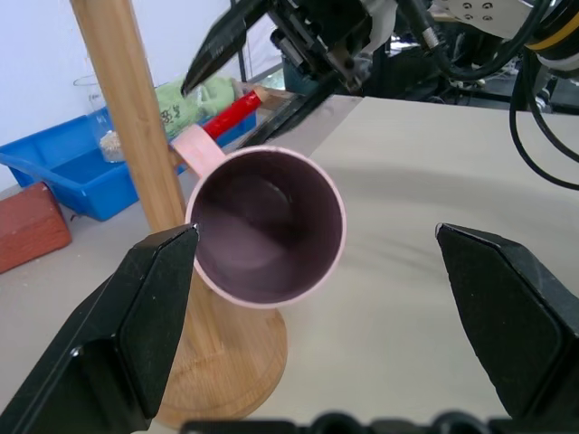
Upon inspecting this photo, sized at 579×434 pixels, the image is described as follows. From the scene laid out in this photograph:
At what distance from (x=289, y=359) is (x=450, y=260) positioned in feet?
0.714

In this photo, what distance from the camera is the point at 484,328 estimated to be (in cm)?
8.1

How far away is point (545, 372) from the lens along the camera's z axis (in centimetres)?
6.3

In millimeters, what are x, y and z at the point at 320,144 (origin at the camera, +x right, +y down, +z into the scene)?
(51, -122, 587)

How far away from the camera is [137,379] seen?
6.4 cm

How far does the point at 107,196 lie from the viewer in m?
0.462

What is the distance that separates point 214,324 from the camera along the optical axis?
0.921ft

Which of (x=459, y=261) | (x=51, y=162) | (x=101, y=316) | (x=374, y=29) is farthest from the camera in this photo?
(x=51, y=162)

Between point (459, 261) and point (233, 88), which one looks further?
point (233, 88)

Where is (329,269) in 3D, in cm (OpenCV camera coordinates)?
(1.9, 2.5, 17.3)

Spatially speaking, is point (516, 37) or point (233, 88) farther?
point (233, 88)

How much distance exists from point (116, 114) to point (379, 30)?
16.2 centimetres

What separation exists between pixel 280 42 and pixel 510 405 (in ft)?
0.700

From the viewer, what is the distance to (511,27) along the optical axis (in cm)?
25.0

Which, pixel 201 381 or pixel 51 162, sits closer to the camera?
pixel 201 381

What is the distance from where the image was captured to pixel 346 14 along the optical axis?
19.9 centimetres

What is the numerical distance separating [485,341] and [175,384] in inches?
9.75

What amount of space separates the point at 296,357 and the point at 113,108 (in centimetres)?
22.0

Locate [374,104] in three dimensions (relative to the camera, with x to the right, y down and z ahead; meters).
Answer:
(0.171, -0.228, 0.711)

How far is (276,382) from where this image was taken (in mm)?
268

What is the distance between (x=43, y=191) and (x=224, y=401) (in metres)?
0.389

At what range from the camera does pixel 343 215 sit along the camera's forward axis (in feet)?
0.569

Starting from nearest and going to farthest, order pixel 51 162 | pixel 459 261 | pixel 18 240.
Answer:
pixel 459 261 → pixel 18 240 → pixel 51 162
